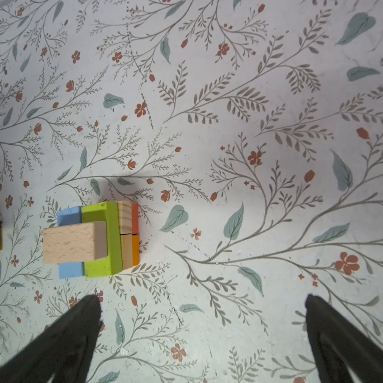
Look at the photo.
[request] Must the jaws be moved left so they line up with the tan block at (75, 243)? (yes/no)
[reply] yes
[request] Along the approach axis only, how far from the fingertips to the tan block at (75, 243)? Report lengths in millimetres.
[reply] Looks like 80 mm.
